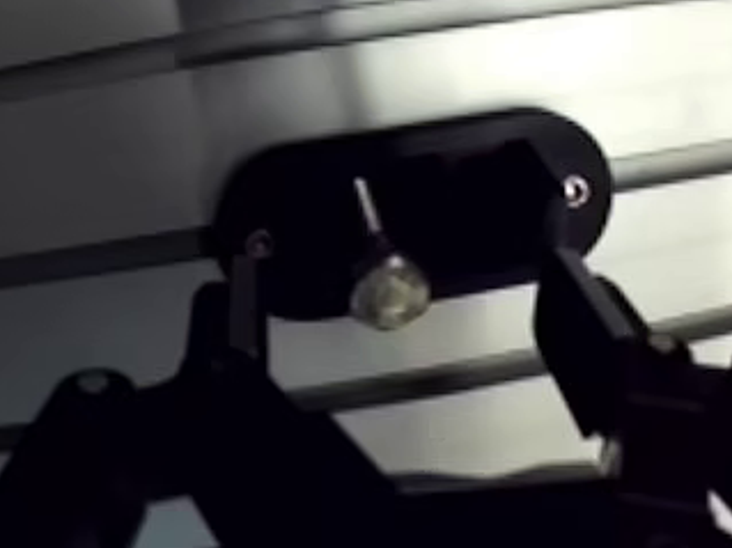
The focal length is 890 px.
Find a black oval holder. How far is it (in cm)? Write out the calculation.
Position in the image: (464, 177)
Opposite edges: (209, 248), (612, 180)
Size in the image = √((612 − 209)² + (248 − 180)²) = 409 px
Actual size ≈ 10.7 cm
Depth = focal length × actual size / size in the image = 890 × 10.7 / 409 = 23.3 cm
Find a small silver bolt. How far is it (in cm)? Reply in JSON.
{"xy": [577, 186], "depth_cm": 21.7}
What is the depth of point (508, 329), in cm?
23.5
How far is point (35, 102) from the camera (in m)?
0.223
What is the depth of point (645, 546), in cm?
8.1
